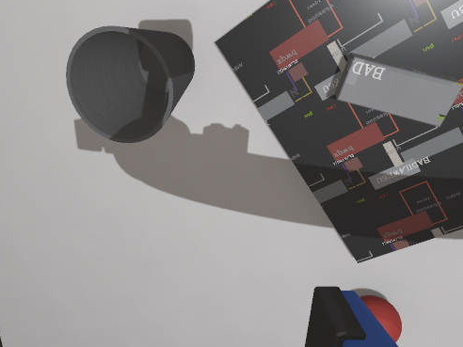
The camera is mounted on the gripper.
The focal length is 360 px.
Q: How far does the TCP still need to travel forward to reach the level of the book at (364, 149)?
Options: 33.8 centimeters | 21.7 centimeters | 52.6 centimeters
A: 21.7 centimeters
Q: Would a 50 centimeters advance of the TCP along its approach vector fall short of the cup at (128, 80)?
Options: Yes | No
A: No
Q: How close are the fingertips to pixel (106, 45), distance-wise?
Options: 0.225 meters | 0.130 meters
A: 0.225 meters
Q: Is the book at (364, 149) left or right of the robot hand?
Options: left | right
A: right
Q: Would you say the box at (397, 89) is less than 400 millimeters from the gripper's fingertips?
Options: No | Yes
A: Yes
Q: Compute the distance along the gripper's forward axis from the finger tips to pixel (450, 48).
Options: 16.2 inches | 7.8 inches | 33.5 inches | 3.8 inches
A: 7.8 inches
